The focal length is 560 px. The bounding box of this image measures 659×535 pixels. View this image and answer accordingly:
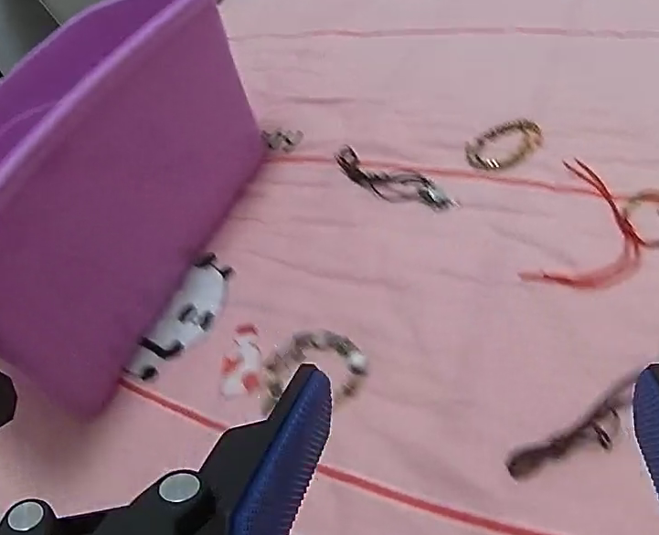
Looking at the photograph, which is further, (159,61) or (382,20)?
(382,20)

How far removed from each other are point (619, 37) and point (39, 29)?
1.441 meters

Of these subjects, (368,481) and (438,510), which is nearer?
(438,510)

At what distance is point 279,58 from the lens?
2.218 ft

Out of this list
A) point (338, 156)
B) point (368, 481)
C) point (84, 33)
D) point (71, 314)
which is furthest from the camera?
point (84, 33)

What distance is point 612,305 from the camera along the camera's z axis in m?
0.301

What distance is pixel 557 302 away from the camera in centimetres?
31.8

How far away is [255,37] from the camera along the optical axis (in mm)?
754

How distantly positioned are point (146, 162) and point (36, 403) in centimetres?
23.4

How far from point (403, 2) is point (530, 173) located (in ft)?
1.313

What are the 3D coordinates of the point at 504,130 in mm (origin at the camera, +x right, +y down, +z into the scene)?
(143, -115, 439)

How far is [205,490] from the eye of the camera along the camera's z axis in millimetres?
81

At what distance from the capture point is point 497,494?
25.8 cm

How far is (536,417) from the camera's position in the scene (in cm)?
27.6

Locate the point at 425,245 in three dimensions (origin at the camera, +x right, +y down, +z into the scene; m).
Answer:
(0.067, -0.016, 0.388)

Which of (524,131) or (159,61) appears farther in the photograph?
(524,131)

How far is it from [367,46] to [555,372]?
468 mm

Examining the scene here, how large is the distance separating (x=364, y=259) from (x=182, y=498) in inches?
12.82

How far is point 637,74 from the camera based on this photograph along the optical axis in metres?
0.432

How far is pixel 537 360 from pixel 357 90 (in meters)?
0.360

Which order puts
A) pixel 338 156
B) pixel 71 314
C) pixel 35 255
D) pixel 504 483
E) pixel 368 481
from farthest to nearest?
pixel 338 156 → pixel 71 314 → pixel 35 255 → pixel 368 481 → pixel 504 483

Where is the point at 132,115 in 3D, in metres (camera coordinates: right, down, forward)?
(-0.146, -0.104, 0.375)

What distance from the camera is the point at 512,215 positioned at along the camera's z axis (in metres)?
0.378
